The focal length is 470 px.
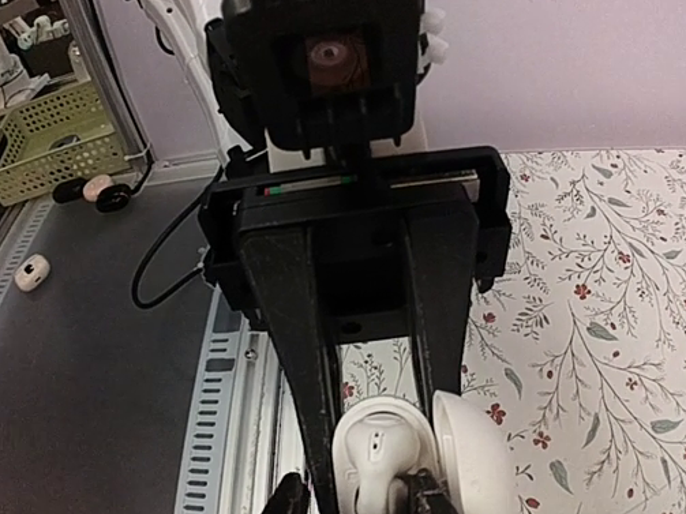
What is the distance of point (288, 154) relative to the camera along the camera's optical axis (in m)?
0.147

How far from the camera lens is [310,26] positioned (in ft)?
0.240

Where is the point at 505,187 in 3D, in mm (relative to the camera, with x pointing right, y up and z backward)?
(53, 23, -144)

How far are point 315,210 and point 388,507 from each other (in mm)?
80

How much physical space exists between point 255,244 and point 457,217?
0.183 feet

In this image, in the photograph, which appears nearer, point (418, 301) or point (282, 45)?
point (282, 45)

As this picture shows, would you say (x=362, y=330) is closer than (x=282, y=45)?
No

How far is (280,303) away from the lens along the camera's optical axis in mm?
119

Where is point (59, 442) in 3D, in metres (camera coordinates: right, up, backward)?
(-0.282, -0.185, -0.379)

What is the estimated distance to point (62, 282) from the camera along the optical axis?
1.718ft

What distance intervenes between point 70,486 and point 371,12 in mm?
458

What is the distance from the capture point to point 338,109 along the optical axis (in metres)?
0.098

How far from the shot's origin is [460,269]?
11.8 cm

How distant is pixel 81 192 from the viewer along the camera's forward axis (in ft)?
2.081

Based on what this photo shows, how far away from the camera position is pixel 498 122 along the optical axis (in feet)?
2.007

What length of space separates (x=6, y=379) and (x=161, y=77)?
1.422 ft

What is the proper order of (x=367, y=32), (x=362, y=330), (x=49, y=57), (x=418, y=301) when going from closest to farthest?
(x=367, y=32)
(x=418, y=301)
(x=362, y=330)
(x=49, y=57)

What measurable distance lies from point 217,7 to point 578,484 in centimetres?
43.4

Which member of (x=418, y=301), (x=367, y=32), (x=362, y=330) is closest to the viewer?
(x=367, y=32)

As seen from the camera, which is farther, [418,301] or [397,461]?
[418,301]

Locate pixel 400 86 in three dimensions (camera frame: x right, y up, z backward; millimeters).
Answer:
(12, 35, -91)

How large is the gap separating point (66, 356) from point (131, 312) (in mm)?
93

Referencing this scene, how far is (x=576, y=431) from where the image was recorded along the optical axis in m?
0.334
